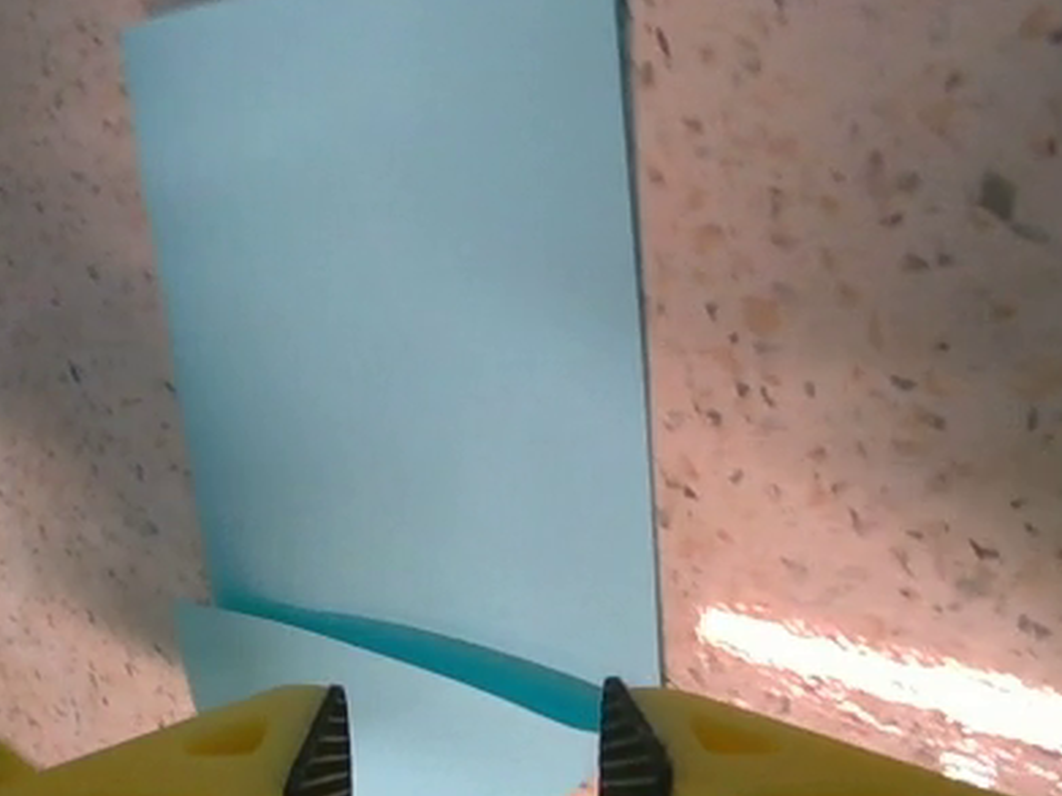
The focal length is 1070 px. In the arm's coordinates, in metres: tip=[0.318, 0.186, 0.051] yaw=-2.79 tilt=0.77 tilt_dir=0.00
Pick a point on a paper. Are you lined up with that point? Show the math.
Paper: pixel (381, 148)
Spot straight below the gripper: (733, 572)
Offset right in the picture ≈ -0.057 m
Offset up in the picture ≈ 0.048 m
Picture right, in the arm's axes = (cos(yaw), sin(yaw)) = (cos(-2.79), sin(-2.79)) = (-0.939, -0.344)
Picture up, in the arm's axes = (-sin(yaw), cos(yaw)) = (0.344, -0.939)
Move = offset right · picture right + offset up · picture up = -0.057 · (-0.939, -0.344) + 0.048 · (0.344, -0.939) = (0.070, -0.025) m
Target = tip + move = (0.318, 0.186) + (0.070, -0.025) = (0.388, 0.161) m
Distance to move = √(0.070² + (-0.025)²) = 0.074 m
Lined up (within 0.02 m)? 0.074 ≥ 0.02, so no
